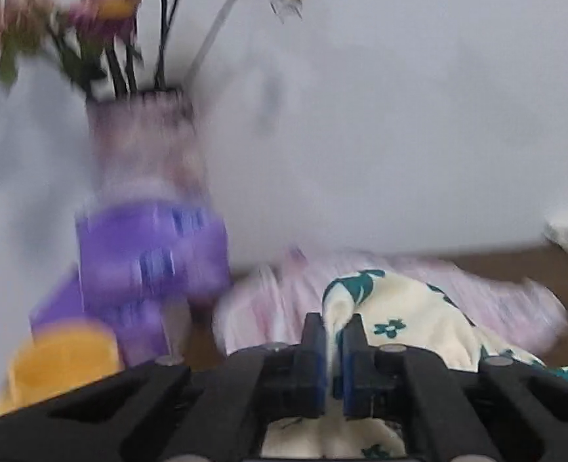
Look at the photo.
Using depth, how far is the spot at pixel (40, 143) from the spot at pixel (90, 434) in centimeters? Answer: 64.0
depth from camera for the spot at pixel (196, 221)
[centimeters] Answer: 43.9
If you measured straight from the spot at pixel (494, 257) to the spot at pixel (127, 301) with a ruler, what would you get in centimeters? Answer: 48.1
Please compute the straight-line distance between the spot at pixel (191, 354) and the spot at pixel (220, 114). [centimeters] Answer: 29.5
How much greater is the camera distance to the spot at pixel (40, 143) than to the spot at pixel (127, 301) in centimeters? Answer: 19.4
Give me the depth of the spot at pixel (494, 257). [centimeters] Answer: 63.2
